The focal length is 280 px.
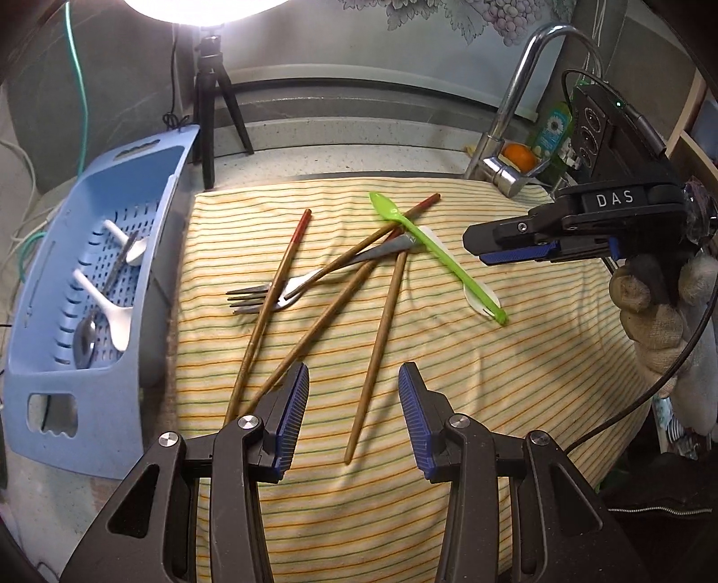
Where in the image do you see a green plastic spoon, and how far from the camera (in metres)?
[431, 242], 0.243 metres

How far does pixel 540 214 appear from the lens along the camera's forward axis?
0.116 metres

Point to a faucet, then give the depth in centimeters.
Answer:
(492, 143), 32.1 centimeters

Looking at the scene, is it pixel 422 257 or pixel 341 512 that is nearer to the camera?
pixel 341 512

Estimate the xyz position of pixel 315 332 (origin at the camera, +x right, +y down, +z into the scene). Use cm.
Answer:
(-2.7, 2.4, 19.0)

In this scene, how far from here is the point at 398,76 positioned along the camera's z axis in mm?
381

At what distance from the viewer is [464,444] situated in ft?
0.207

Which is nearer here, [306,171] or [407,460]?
[407,460]

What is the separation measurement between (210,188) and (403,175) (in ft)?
0.916

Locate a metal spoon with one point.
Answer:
(85, 341)

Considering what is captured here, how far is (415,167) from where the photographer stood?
1.345ft

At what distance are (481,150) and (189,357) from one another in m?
0.440

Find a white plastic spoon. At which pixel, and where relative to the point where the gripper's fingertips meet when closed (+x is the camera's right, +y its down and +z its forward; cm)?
(473, 300), offset (10.4, -3.2, 9.6)

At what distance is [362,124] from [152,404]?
474 millimetres

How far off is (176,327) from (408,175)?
0.365 meters

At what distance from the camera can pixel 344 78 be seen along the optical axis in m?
0.367

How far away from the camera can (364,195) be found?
0.933ft

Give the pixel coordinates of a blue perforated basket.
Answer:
(59, 377)

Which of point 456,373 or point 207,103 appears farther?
point 207,103

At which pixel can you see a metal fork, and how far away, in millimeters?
(287, 287), 210 millimeters

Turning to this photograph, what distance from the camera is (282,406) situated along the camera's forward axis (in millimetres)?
88

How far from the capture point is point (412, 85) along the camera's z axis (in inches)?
15.83

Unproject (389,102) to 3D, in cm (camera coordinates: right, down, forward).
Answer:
(6.0, -33.1, 38.0)
